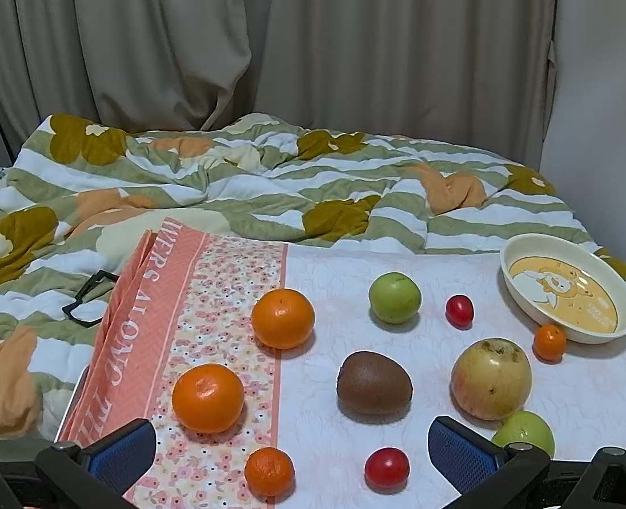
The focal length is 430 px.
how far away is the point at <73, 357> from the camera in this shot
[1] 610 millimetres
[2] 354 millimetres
[1]
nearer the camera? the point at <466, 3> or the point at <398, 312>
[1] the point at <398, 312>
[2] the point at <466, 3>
[1]
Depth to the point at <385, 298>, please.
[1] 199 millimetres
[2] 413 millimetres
[2]
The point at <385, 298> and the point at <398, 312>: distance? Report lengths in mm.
19 millimetres
